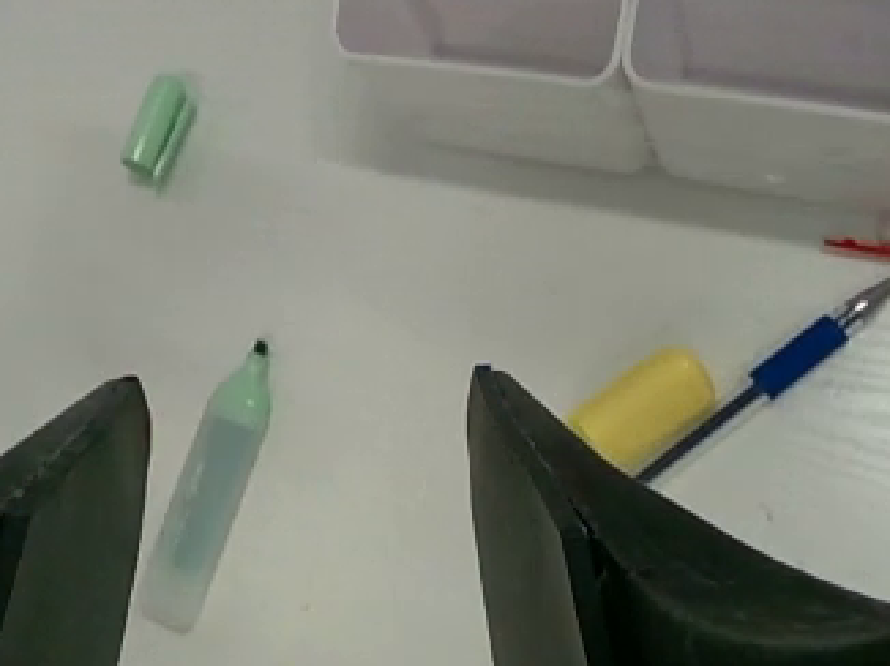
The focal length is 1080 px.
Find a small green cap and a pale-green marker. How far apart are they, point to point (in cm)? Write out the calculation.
Small green cap: pixel (165, 116), depth: about 43.4 cm
Pale-green marker: pixel (238, 413), depth: about 39.5 cm
Gap in the image plane: about 11.9 cm
Depth gap = 43.4 - 39.5 = 3.9 cm
Straight-line distance = sqrt(gap in the image plane^2 + depth gap^2) = sqrt(11.9^2 + 3.9^2) = 12.5 cm
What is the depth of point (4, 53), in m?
0.509
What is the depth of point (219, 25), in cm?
46.0
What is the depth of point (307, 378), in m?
0.390
